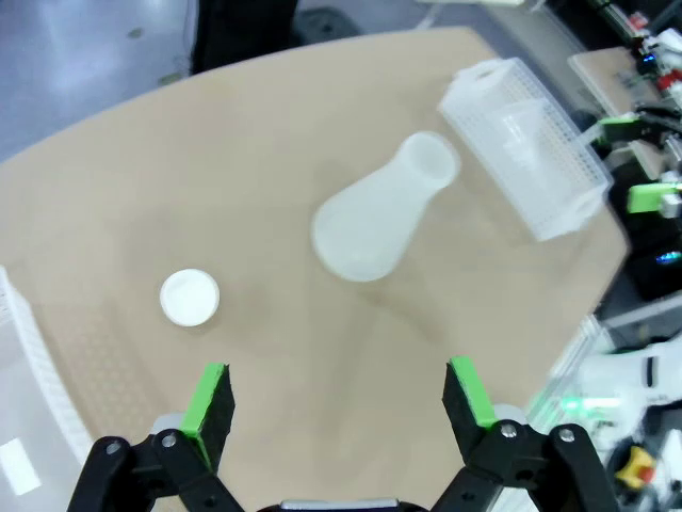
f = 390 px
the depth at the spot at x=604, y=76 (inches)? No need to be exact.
50 in

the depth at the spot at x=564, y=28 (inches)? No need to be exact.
134 in

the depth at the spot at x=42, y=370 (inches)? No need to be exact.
10 in

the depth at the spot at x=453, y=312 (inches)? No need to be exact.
18 in

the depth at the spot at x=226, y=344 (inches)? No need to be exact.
14 in

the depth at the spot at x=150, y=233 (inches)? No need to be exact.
14 in

